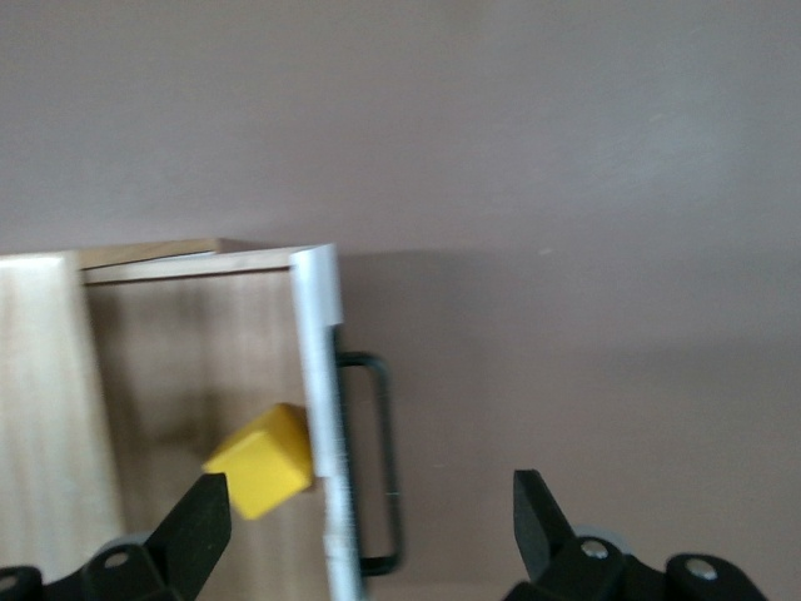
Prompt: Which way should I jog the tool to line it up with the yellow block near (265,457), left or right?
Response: left

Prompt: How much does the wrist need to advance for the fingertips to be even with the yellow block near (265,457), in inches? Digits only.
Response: 5.5

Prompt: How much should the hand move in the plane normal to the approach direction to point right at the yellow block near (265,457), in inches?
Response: left: 3.0, down: 2.2

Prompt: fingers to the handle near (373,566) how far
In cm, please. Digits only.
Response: 24.0

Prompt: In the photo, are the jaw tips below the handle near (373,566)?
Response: no

